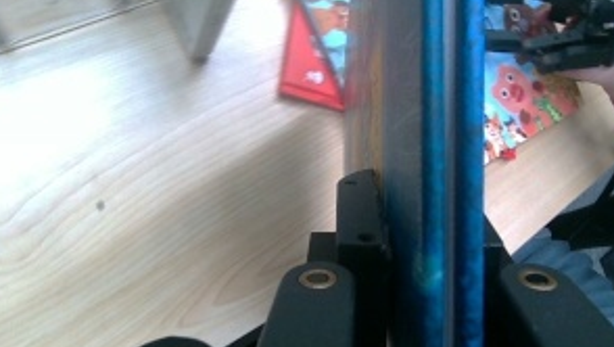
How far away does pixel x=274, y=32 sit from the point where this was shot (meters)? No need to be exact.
About 0.38 metres.
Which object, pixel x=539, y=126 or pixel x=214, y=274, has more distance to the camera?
Pixel x=539, y=126.
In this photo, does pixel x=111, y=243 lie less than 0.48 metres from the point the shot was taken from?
Yes.
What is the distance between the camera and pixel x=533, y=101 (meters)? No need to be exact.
About 0.44 metres.
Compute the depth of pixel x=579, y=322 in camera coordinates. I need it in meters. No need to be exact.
About 0.06 metres.
